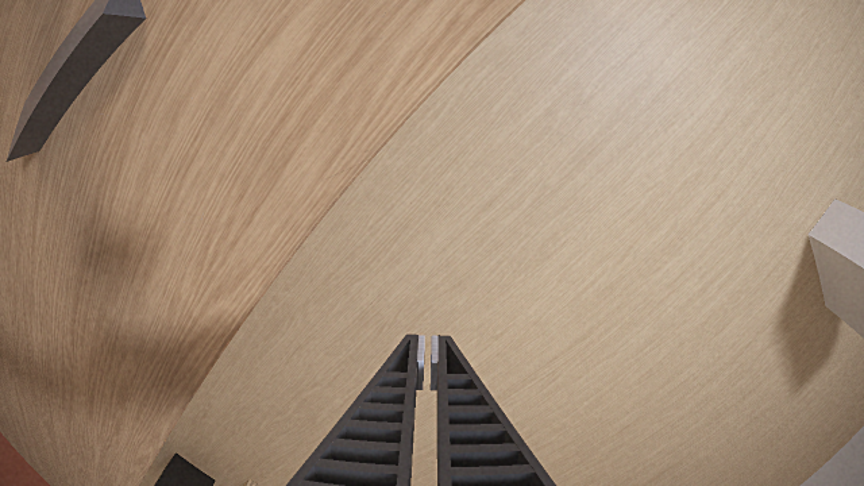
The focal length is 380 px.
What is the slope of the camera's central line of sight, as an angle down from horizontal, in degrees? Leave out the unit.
68
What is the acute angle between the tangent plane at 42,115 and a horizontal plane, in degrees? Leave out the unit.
90
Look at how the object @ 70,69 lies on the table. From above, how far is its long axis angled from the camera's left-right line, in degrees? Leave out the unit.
23
